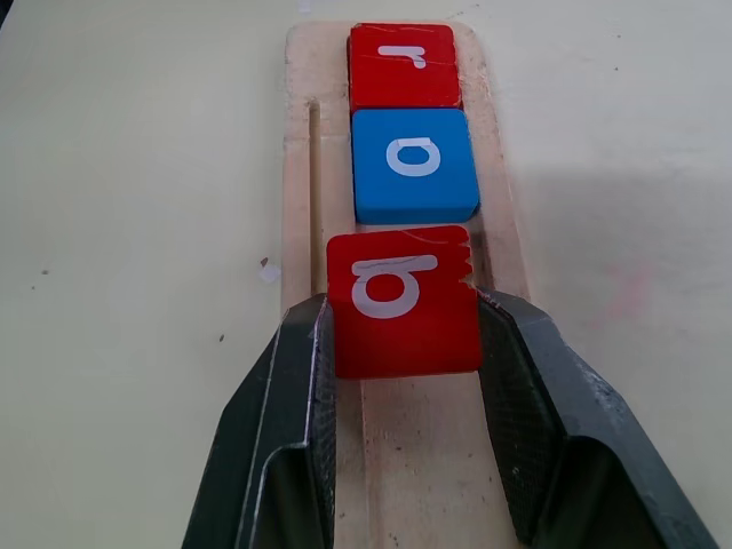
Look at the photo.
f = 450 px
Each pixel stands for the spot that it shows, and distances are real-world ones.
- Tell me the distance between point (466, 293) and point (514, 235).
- 1.1 inches.
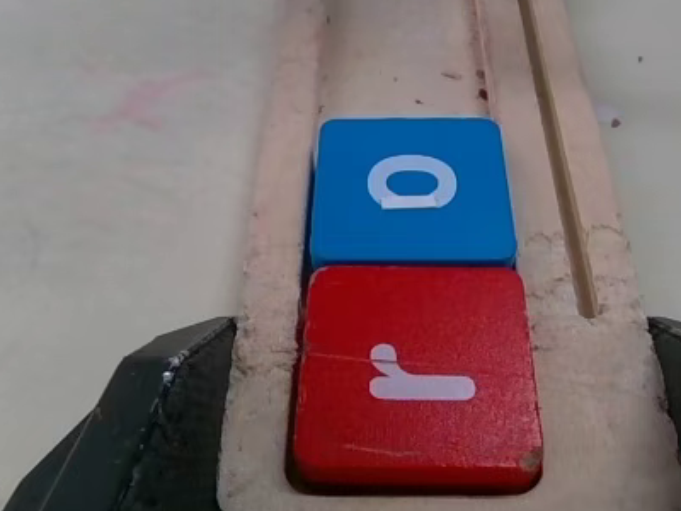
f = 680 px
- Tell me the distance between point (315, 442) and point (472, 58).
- 3.4 inches.
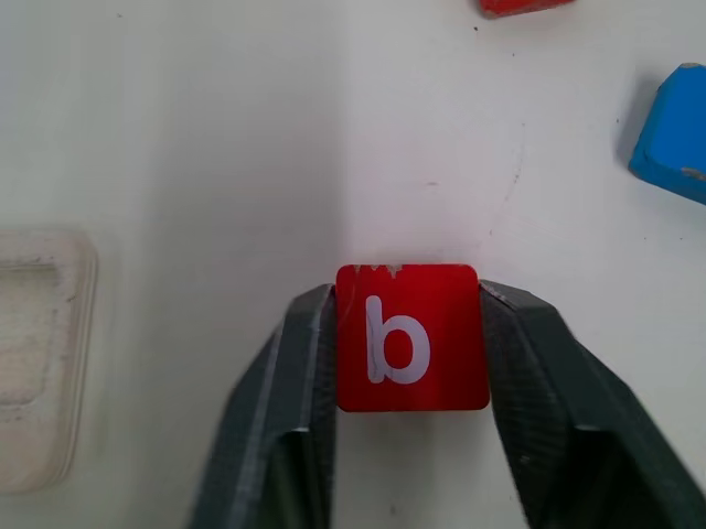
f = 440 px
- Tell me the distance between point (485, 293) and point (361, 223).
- 1.4 inches.
